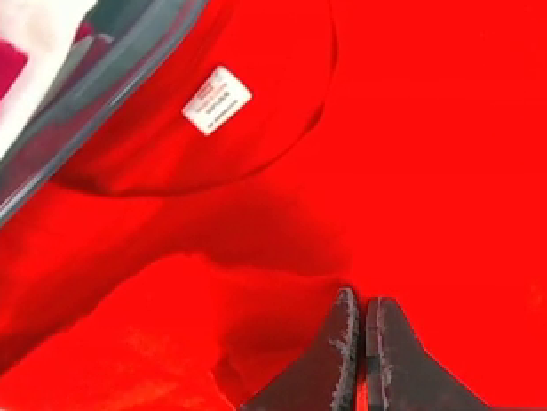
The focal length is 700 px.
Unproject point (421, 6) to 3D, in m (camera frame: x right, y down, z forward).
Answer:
(0.072, -0.096, 0.333)

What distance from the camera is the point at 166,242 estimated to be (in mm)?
317

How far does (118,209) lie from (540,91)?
8.65 inches

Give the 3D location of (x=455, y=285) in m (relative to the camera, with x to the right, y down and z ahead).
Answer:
(0.095, 0.042, 0.356)

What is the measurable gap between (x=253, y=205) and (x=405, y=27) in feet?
0.368

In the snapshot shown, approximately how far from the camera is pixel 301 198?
329 millimetres

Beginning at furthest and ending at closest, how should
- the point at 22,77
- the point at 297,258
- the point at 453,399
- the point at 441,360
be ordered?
the point at 441,360, the point at 297,258, the point at 22,77, the point at 453,399

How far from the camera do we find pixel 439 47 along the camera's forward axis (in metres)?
0.338

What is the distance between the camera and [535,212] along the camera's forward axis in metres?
0.364

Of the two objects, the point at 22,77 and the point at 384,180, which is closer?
the point at 22,77

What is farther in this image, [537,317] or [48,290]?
[537,317]

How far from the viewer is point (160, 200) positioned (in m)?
0.313

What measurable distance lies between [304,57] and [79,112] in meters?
0.128

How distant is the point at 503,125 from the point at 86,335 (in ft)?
0.736

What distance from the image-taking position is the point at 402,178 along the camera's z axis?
13.43 inches

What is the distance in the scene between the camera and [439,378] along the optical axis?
93mm

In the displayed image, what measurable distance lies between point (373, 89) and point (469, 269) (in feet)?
0.352

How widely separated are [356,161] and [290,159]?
33 millimetres

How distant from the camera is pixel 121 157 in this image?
1.002 feet

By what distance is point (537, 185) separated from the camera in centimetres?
36.2

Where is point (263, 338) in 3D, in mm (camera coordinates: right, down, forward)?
(-4, 63, 331)

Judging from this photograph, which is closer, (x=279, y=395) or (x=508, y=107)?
(x=279, y=395)

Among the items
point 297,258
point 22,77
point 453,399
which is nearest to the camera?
point 453,399
